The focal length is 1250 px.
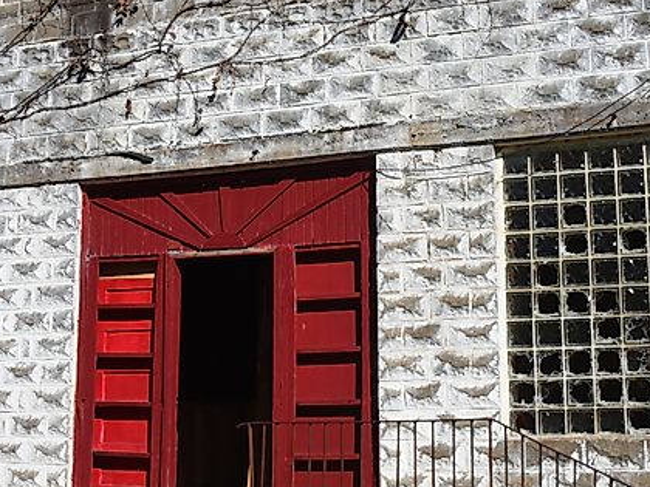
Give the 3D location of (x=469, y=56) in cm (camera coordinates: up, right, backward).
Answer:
(153, 118, -1011)

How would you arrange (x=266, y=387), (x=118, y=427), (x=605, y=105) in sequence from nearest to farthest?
1. (x=605, y=105)
2. (x=118, y=427)
3. (x=266, y=387)

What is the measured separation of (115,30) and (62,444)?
12.7ft

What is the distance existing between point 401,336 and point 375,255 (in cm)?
74

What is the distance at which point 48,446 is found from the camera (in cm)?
1132

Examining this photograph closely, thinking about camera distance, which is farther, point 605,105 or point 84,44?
point 84,44

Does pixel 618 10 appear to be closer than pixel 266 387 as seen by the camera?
Yes

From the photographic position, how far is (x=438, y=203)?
1009 cm

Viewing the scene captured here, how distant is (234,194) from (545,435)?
350 centimetres

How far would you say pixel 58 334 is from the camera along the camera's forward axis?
11496 mm

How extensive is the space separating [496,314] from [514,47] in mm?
2154

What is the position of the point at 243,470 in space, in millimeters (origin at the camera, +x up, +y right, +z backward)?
(-2485, -890, -13739)

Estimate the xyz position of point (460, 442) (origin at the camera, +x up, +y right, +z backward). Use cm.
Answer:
(-154, 104, -968)

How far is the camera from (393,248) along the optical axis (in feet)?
33.5

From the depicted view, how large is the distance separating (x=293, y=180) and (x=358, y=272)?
40.9 inches

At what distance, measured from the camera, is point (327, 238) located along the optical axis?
10617mm

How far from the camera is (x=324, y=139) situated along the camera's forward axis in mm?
10566

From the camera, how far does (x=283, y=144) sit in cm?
1075

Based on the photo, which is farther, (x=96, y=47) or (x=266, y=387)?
(x=266, y=387)

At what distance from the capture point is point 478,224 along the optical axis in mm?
9906

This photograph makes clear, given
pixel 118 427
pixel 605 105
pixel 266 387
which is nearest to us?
pixel 605 105

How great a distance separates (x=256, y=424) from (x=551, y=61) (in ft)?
12.1

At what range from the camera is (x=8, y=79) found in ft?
40.1
